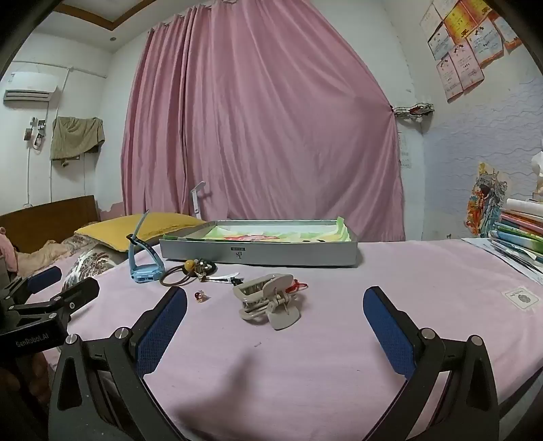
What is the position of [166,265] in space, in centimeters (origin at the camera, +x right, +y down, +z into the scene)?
(-18.8, 6.5, 32.8)

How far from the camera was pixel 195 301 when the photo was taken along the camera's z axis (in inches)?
8.64

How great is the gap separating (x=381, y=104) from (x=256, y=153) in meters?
0.989

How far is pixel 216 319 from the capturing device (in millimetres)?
189

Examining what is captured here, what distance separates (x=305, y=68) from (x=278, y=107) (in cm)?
39.5

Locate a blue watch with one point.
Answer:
(144, 265)

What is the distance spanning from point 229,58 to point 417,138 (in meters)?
1.633

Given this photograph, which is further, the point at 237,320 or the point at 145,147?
the point at 145,147

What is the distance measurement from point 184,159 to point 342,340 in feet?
5.542

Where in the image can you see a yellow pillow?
[132,224]

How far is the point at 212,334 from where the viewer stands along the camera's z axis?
6.53 inches

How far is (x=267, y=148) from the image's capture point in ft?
4.605

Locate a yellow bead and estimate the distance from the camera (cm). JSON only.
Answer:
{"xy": [190, 263], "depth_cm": 28.8}

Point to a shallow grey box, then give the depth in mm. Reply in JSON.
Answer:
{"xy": [258, 256], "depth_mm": 312}

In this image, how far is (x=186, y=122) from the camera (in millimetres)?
1436

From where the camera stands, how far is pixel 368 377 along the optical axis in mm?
107

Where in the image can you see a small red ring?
(199, 296)

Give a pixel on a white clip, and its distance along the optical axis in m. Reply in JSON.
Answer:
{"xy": [222, 278], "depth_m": 0.271}

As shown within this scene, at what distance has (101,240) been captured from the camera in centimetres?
54.4

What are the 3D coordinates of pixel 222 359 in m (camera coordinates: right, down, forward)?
(-0.039, 0.102, 0.136)

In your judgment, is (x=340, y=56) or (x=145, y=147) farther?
(x=145, y=147)

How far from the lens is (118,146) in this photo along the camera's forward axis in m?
1.716
